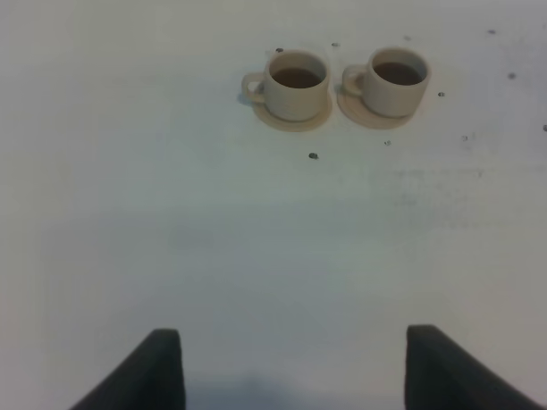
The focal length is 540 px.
the depth at the spot at [49, 132] (mm)? A rough figure will do. Answer: 451 millimeters.
1000 millimeters — is the spot at [66, 27] closer than that to the camera? Return a boolean. Answer: True
Which is closer: the spot at [12, 57], the spot at [206, 221]? Answer: The spot at [206, 221].
depth from camera for the spot at [367, 198]
Measure in mm. A rough figure will do. Answer: 435 millimeters.
Tell me how far it is between the spot at [206, 221] and the spot at [49, 132]. Measure in mm. A rough figure will do. Answer: 156 millimeters.
What distance separates the spot at [12, 57] from the spot at [21, 181] (mm)? A rough figure will do. Answer: 143 millimeters.
